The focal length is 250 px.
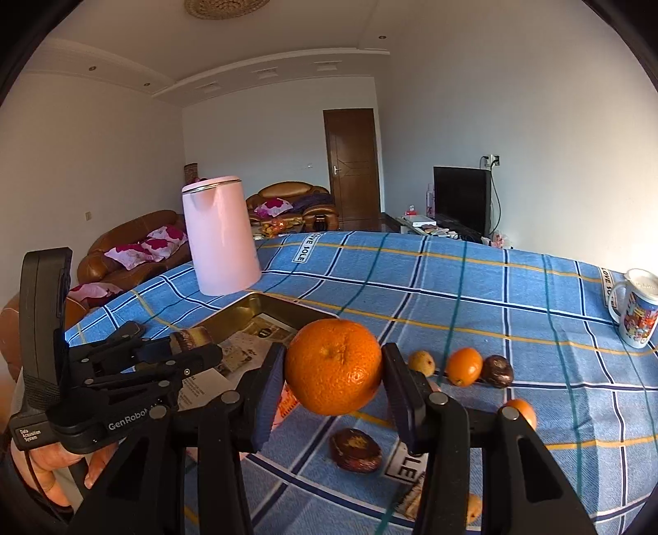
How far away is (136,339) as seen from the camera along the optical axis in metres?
0.160

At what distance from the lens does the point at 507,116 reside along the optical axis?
3.363 feet

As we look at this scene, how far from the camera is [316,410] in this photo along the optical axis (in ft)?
0.326

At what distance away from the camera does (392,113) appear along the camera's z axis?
120.25 inches

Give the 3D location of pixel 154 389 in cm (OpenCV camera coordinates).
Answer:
(-9.7, 5.8, 10.4)

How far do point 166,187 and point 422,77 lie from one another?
3927 mm

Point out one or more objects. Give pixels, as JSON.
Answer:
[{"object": "printed mug", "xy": [635, 315]}]

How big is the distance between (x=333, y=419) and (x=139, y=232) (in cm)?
310.1

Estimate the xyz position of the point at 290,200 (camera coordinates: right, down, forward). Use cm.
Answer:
(-64.3, -127.4, 369.4)

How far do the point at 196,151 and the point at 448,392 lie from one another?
193.80 inches

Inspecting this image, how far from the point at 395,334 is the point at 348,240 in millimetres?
253

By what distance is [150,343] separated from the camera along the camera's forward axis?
0.534ft

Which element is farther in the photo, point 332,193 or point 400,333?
point 332,193

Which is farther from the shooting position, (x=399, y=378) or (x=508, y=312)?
(x=508, y=312)

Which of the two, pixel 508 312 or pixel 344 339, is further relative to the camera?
pixel 508 312

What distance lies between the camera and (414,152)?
2650mm

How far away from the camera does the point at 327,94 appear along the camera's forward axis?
3476mm

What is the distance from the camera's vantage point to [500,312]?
0.305 metres
